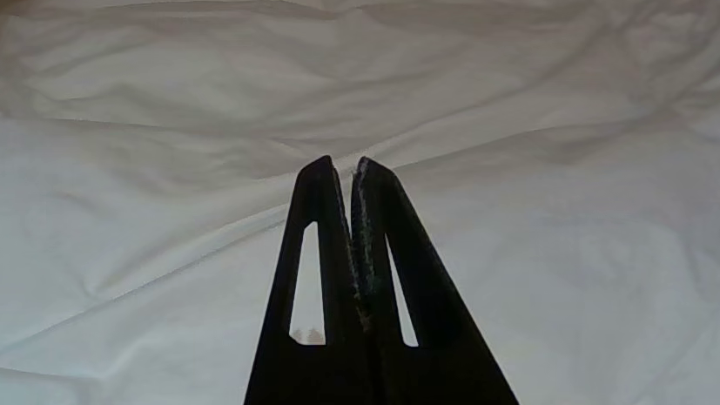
front-most of pixel x=658, y=392, pixel x=95, y=36 ... pixel x=658, y=392
distance pixel x=126, y=185 to pixel x=652, y=204 ... 0.350 m
nearer item, pixel x=126, y=185 vs pixel x=569, y=99 ... pixel x=126, y=185
pixel x=208, y=174 depth ... 0.379 m
foreground pick, pixel x=30, y=339 vs pixel x=652, y=204 ... pixel x=30, y=339
